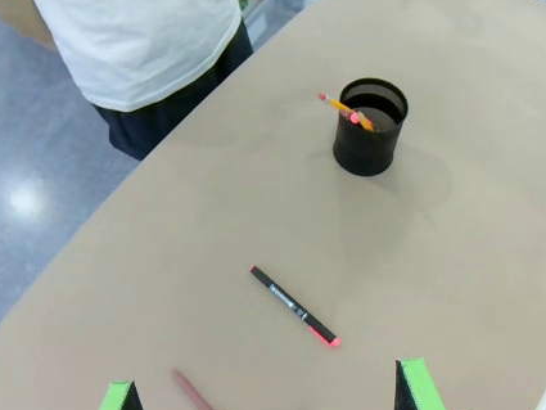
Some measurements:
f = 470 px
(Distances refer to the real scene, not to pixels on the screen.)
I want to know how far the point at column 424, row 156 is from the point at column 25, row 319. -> The 3D distance between the point at column 424, row 156 and the point at column 25, row 319 comes to 57.6 centimetres.
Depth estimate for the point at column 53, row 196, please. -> The distance from the camera to the point at column 53, row 196 is 171.7 centimetres.
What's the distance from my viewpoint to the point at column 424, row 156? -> In this image, the depth of the point at column 424, row 156 is roughly 61.7 centimetres.
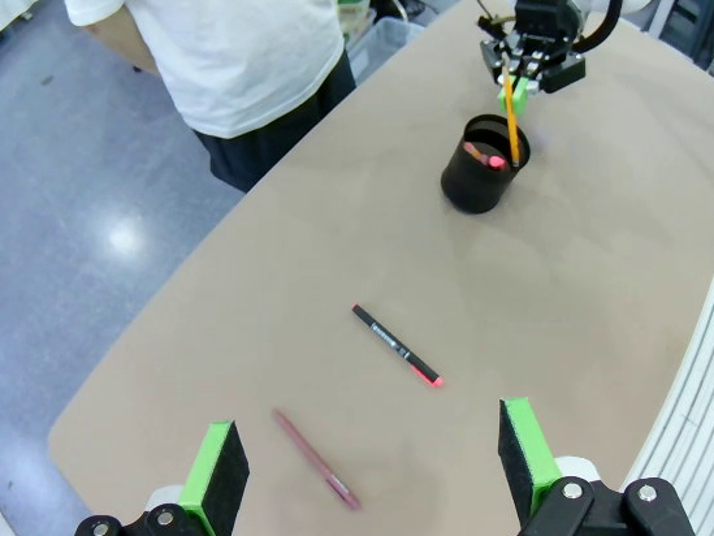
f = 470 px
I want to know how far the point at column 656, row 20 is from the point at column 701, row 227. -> The 3D distance between the point at column 656, row 20 and the point at column 701, row 227 comes to 207.2 centimetres.
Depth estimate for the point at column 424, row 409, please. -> The distance from the camera to the point at column 424, row 409 is 50.1 centimetres.
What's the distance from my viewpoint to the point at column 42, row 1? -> In this image, the depth of the point at column 42, row 1 is roughly 281.0 centimetres.
